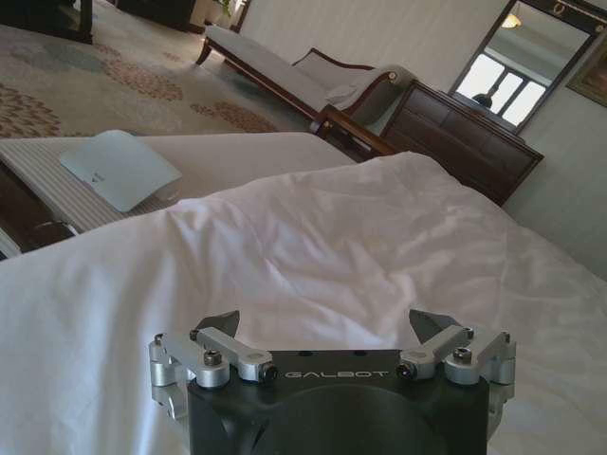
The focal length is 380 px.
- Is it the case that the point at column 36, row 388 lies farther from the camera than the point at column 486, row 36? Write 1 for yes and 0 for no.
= 0
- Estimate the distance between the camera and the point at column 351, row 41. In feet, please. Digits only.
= 11.7
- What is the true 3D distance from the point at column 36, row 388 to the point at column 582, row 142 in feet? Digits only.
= 12.2
